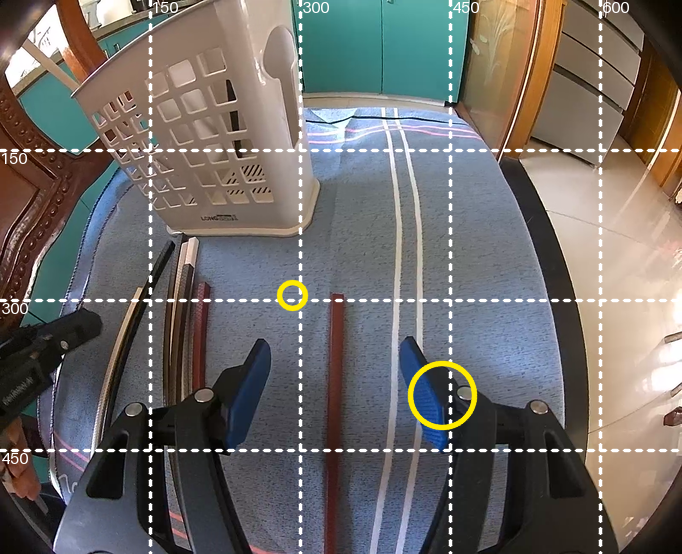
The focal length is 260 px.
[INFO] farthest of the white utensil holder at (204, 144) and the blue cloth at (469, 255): blue cloth
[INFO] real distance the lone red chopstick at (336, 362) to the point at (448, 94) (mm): 1470
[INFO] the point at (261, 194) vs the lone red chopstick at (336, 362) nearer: lone red chopstick at (336, 362)
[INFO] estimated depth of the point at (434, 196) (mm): 170
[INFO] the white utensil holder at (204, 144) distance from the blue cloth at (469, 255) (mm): 164
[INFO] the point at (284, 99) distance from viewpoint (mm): 118
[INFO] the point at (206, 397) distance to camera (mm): 70
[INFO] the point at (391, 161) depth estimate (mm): 192
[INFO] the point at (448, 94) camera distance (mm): 1035
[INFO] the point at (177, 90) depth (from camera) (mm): 82
